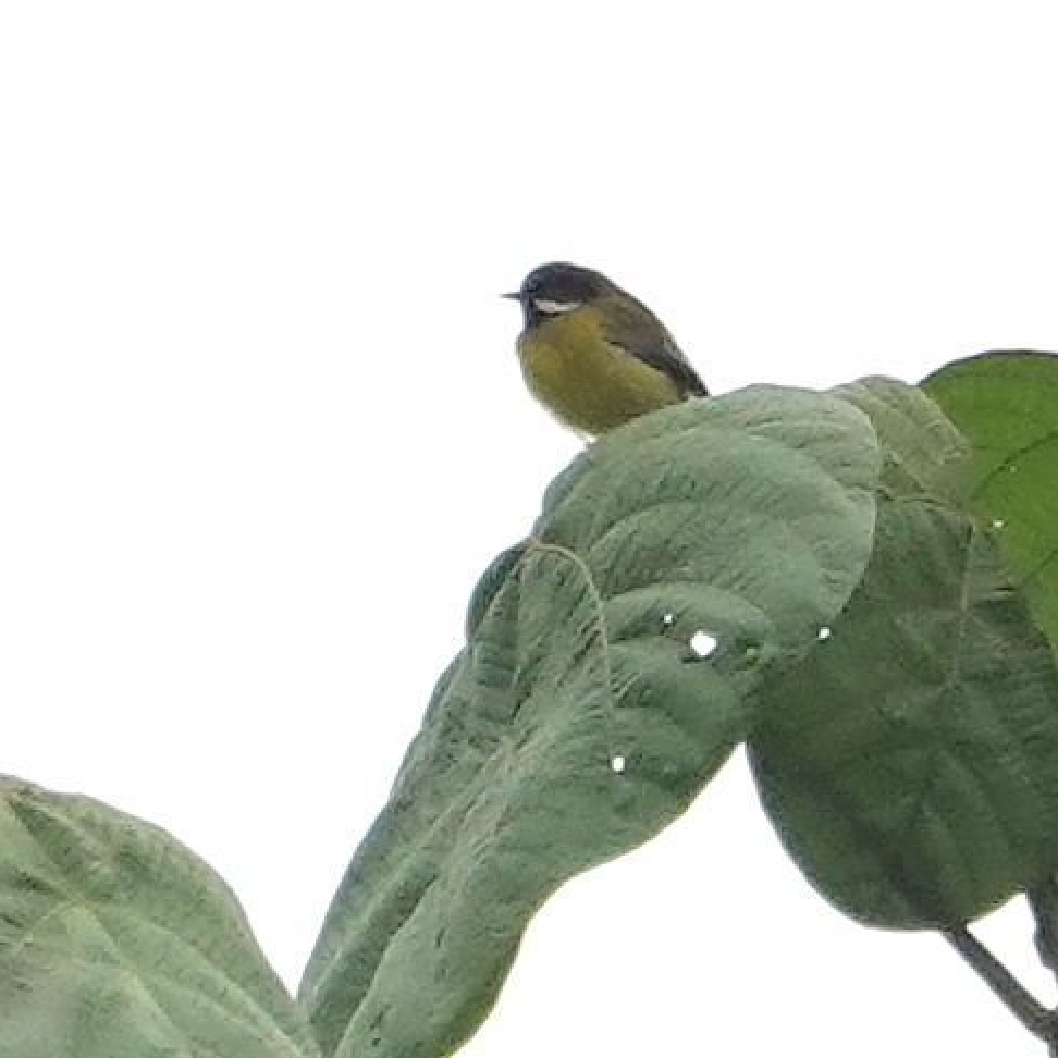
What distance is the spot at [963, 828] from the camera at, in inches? Around 71.9in.
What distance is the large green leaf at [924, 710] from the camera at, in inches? Around 72.4in.
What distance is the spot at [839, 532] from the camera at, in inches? Around 68.7in.
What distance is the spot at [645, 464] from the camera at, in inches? Around 71.1in.
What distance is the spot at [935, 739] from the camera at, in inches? Around 72.5in.
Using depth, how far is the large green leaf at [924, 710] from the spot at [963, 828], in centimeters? Estimated: 5.1cm.
